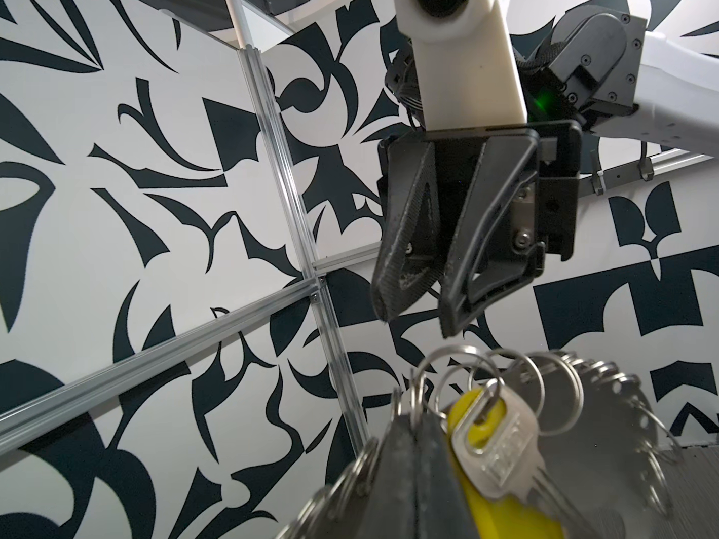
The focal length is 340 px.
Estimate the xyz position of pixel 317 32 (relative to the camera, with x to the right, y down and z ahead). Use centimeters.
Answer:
(-8.7, -48.8, 73.2)

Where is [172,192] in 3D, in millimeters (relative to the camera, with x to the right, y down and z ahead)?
(-293, -120, 591)

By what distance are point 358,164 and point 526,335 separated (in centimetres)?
49.3

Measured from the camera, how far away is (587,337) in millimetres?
606

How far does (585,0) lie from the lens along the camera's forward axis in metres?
0.510

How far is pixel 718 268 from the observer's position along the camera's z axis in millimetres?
492

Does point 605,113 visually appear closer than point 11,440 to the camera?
Yes

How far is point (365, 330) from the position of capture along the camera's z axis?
0.825 metres

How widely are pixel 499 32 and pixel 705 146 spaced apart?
8.46 inches

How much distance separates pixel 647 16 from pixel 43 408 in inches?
37.29

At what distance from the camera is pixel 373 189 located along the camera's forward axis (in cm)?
74.9

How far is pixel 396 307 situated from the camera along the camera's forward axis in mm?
129

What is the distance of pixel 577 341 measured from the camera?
2.018ft

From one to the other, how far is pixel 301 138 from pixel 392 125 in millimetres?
226

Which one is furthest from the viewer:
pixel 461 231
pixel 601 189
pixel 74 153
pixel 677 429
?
pixel 677 429

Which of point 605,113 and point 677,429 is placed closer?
point 605,113

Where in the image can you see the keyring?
[602,404]

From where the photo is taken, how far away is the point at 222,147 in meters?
0.693
